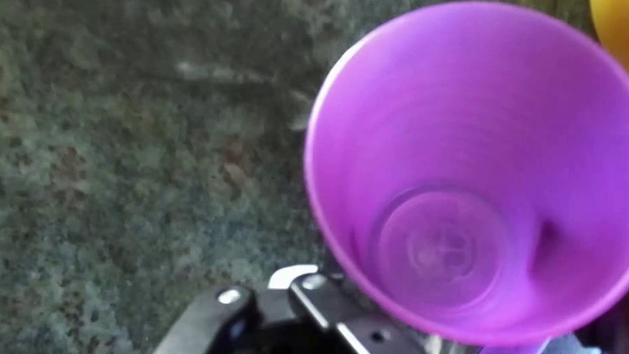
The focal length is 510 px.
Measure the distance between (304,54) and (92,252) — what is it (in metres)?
0.113

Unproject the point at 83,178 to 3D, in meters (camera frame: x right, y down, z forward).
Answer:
(-0.088, 0.001, 0.203)

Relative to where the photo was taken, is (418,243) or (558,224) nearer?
(558,224)

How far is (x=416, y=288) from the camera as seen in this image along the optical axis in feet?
0.547

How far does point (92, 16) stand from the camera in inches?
7.92

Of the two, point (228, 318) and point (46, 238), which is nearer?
point (228, 318)

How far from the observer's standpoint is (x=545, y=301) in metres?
0.126

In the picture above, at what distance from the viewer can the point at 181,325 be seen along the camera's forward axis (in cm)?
10.5

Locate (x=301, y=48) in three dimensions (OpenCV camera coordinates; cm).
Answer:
(-0.5, -5.0, 20.4)

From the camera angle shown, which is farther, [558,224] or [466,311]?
[466,311]

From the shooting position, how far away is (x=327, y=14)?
204mm

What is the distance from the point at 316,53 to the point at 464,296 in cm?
10.8

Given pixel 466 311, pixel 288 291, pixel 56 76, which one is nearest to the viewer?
pixel 288 291

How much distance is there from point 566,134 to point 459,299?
6.7 cm

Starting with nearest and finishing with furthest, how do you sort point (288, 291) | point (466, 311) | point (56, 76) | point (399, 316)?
point (399, 316)
point (288, 291)
point (466, 311)
point (56, 76)

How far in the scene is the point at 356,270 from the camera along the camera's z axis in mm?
110

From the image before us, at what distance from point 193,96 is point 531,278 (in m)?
0.139

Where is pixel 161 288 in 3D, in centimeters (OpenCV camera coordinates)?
(-6.0, 4.4, 20.6)

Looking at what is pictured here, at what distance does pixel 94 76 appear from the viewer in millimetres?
202

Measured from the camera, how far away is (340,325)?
97mm

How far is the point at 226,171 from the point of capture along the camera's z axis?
0.672ft

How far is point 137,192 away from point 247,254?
4.9 cm

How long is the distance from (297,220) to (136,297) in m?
0.070
